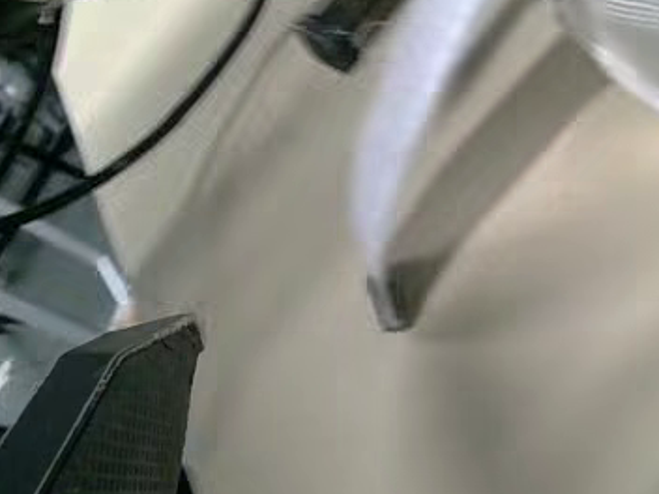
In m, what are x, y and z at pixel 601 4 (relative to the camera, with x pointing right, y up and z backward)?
(0.042, 0.037, -0.112)

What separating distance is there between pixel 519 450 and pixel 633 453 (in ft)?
0.071

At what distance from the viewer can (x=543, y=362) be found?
135 mm

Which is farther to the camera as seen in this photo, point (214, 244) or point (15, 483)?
point (214, 244)

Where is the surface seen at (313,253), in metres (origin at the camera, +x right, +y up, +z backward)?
(-0.004, -0.002, -0.202)

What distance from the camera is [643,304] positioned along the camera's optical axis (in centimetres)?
12.6

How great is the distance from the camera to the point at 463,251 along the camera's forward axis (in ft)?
0.538

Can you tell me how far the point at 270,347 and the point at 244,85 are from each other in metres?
0.124

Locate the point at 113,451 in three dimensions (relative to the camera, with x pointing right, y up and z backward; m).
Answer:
(-0.021, -0.020, -0.073)

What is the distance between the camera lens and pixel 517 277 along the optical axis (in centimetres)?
15.0

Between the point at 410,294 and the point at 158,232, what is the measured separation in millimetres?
135

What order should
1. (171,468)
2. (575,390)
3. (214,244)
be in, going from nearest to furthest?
(171,468) → (575,390) → (214,244)

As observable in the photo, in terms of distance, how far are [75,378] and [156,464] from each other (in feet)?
0.051

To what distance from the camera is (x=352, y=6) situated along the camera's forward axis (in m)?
0.141

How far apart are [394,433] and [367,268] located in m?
0.042

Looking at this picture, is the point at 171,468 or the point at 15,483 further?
the point at 171,468

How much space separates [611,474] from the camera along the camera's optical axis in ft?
0.374

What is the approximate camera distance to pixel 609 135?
15.1 cm

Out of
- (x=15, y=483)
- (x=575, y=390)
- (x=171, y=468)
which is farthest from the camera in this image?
(x=575, y=390)

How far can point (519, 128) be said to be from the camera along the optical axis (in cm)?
17.1

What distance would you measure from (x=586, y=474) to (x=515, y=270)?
48mm

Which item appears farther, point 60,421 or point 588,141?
point 588,141

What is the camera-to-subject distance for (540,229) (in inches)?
5.98
